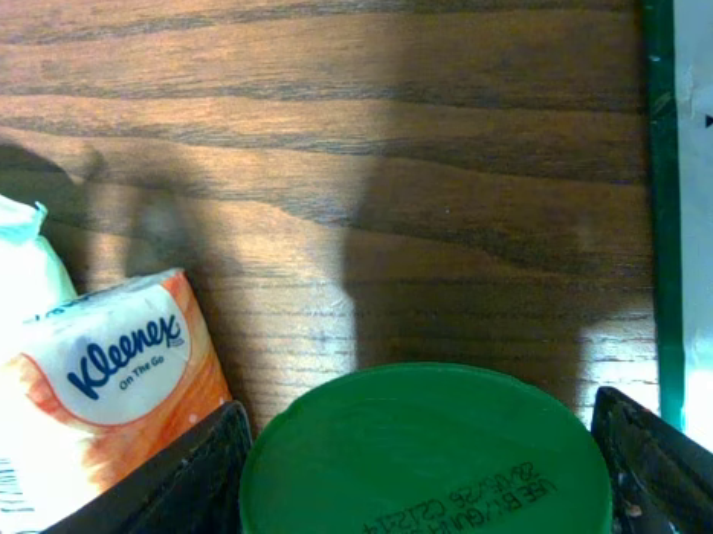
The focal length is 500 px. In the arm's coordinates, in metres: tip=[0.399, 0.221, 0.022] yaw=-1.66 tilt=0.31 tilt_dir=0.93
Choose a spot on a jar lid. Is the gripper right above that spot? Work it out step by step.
Jar lid: pixel (422, 441)
Where the gripper would land: (407, 438)
Offset right in the image ≈ 0.004 m
Offset up in the image ≈ 0.006 m
Image right, in the arm's axes = (cos(yaw), sin(yaw)) = (cos(-1.66), sin(-1.66)) = (-0.089, -0.996)
Image up, in the arm's axes = (-sin(yaw), cos(yaw)) = (0.996, -0.089)
Move = offset right · image right + offset up · image up = 0.004 · (-0.089, -0.996) + 0.006 · (0.996, -0.089) = (0.006, -0.005) m
Goal = tip + move = (0.399, 0.221) + (0.006, -0.005) = (0.405, 0.216) m
Distance to move = √(0.006² + (-0.005)²) = 0.008 m
Lined up (within 0.02 m)? 0.008 < 0.02, so yes
